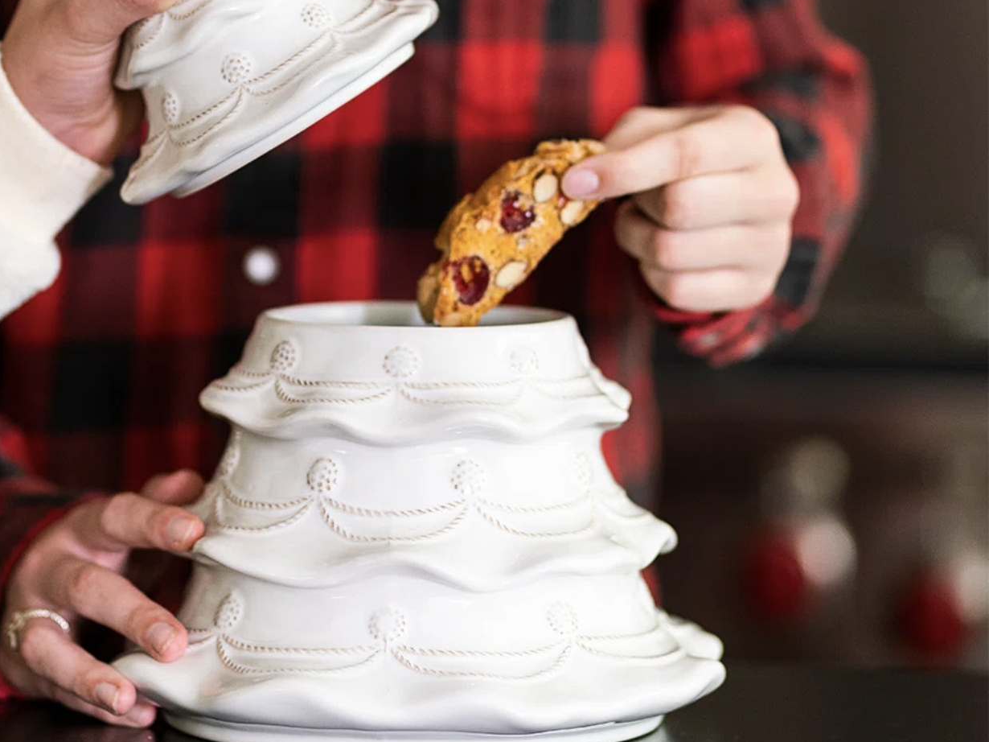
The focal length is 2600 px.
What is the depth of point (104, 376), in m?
1.264
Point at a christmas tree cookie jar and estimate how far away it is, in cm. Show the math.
Position in the image: (422, 549)
Edges: (201, 502), (716, 641)
Apparent span = √((716 - 201)² + (641 - 502)²) = 533 px
Actual span ≈ 18.4 cm
Depth = focal length × actual span / apparent span = 2600 × 18.4 / 533 = 89.8 cm
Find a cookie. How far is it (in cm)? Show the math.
Position in the image: (502, 233)
Edges: (427, 320), (584, 141)
Apparent span = √((584 - 427)² + (320 - 141)²) = 238 px
Actual span ≈ 8.9 cm
Depth = focal length × actual span / apparent span = 2600 × 8.9 / 238 = 97.2 cm
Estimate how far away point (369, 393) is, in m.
0.900
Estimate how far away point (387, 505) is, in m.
0.894
